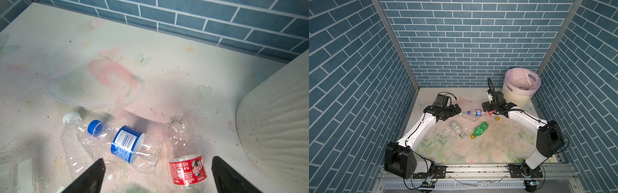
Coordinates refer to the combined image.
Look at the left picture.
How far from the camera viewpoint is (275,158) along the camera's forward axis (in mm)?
170

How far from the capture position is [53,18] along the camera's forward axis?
400mm

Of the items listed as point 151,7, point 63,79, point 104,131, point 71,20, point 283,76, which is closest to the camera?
point 283,76

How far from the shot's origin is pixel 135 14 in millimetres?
379

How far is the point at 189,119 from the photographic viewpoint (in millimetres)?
263

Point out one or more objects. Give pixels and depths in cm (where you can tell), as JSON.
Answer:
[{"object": "red-label bottle", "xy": [186, 168], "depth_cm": 17.4}, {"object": "clear bottle", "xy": [75, 138]}, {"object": "blue-label bottle", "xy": [129, 145], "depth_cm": 19.3}]

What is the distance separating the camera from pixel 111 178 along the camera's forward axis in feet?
0.737

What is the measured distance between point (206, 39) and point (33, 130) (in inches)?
21.51

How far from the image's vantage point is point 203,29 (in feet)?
1.129

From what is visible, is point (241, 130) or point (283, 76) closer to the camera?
point (283, 76)

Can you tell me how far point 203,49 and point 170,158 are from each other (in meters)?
0.304

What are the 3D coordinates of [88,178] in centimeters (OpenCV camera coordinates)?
(-4.6, 4.8, 7.2)

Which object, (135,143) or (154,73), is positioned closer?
(135,143)

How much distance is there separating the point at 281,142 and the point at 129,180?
26.2 cm

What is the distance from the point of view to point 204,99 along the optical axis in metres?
0.279

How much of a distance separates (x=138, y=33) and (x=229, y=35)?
0.285 metres

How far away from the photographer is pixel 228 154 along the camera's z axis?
23.5cm

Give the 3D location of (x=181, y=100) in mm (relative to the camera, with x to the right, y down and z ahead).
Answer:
(62, -1, 280)
